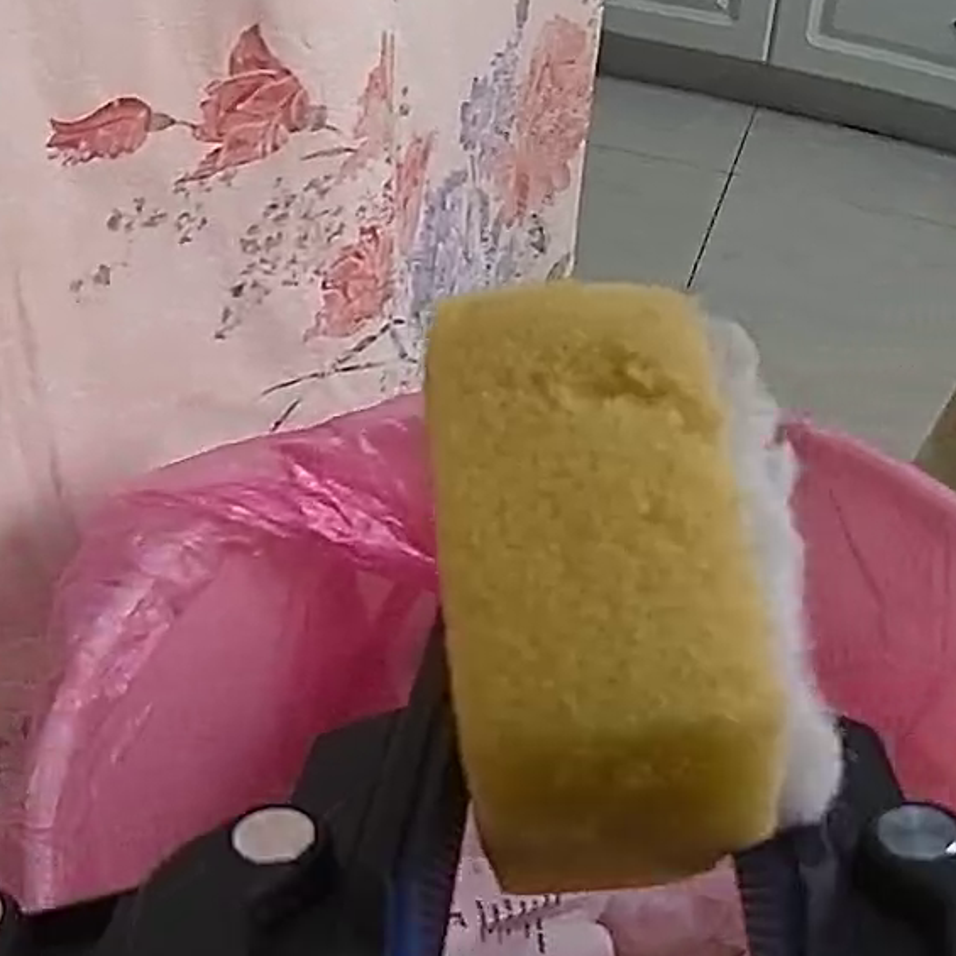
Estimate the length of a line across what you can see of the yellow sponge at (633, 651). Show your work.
Real span ≈ 5.2 cm
Edges: (572, 281), (673, 884)
Apparent span = √((673 − 572)² + (884 − 281)²) = 611 px
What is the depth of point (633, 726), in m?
0.07
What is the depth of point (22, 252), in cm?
22.2
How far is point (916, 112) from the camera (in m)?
1.72
